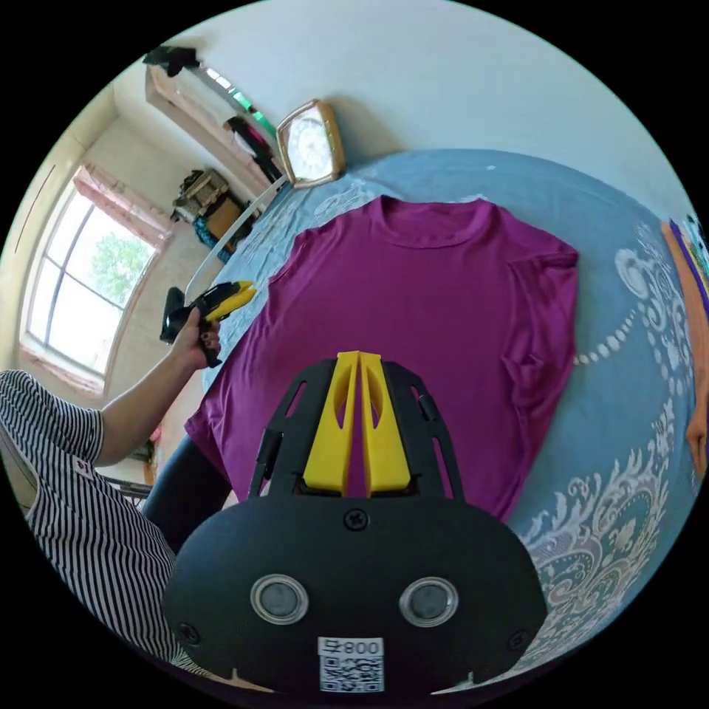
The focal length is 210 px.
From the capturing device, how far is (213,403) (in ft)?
1.982

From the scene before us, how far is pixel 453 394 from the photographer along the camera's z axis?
30.6 centimetres

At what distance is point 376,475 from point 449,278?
1.386ft

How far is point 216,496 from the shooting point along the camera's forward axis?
501mm

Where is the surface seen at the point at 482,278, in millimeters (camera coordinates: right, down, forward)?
(246, -160, 345)

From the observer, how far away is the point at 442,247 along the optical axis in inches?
16.33

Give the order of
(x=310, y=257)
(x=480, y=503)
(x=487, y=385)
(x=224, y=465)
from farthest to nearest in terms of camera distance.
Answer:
(x=310, y=257)
(x=224, y=465)
(x=487, y=385)
(x=480, y=503)

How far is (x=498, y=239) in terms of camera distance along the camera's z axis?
1.126ft

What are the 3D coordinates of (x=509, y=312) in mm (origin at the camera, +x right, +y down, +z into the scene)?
(266, -85, 300)

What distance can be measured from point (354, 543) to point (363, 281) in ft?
1.681

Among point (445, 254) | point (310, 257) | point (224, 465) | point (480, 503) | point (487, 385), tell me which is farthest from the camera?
point (310, 257)

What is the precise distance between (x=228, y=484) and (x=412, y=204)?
1040 millimetres

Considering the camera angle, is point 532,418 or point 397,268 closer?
point 532,418

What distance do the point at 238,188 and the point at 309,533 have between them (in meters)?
3.626

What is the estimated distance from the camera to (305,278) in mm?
623

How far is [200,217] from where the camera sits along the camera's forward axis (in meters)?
2.069

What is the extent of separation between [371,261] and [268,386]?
1.390 feet

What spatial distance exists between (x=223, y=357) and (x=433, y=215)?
0.838 meters

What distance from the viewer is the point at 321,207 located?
804 millimetres

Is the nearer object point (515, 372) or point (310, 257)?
point (515, 372)

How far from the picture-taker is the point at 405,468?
0.064m

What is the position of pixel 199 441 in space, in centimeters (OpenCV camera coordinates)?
(-52.8, 26.8, 54.4)

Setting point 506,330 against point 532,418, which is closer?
point 532,418
